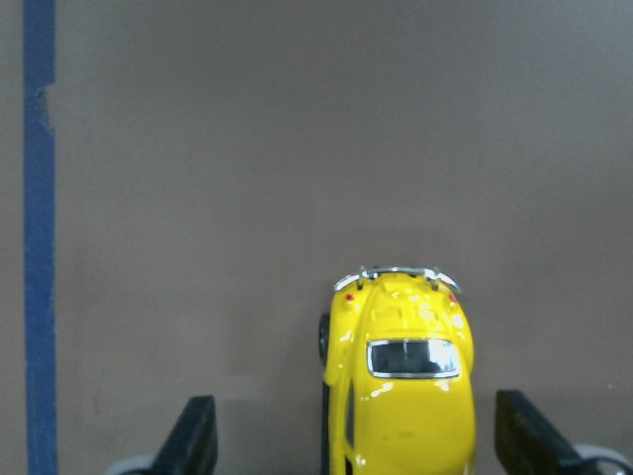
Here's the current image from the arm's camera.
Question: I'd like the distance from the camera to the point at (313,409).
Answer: 163 mm

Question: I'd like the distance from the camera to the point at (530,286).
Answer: 165 mm

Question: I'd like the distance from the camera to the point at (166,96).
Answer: 153 mm

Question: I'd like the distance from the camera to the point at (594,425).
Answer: 170 mm

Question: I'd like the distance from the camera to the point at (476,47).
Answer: 159 mm

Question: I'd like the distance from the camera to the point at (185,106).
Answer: 154 mm

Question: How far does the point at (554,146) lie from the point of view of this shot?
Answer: 163 mm

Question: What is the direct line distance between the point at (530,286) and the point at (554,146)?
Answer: 50 mm

